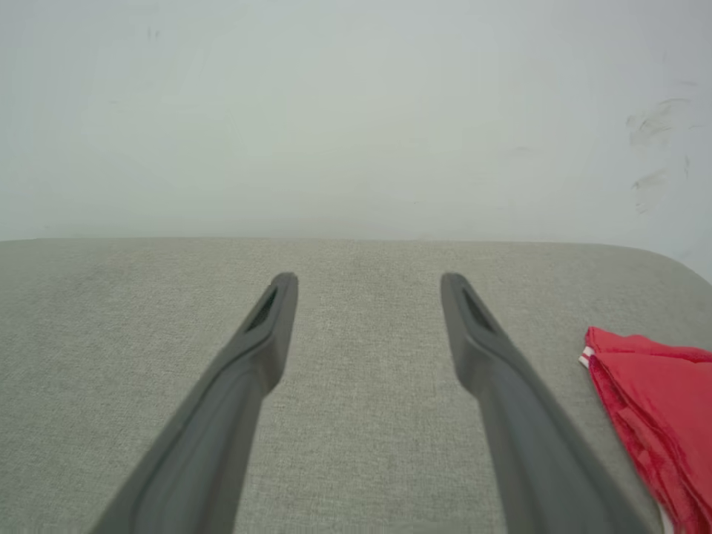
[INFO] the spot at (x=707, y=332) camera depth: 12.2 inches
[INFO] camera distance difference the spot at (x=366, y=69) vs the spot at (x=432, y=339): 8.1 inches
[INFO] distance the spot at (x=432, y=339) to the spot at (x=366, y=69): 16.0 inches
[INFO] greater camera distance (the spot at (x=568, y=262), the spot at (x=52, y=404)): the spot at (x=568, y=262)
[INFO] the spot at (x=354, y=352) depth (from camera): 11.9 inches
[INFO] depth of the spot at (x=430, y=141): 22.1 inches
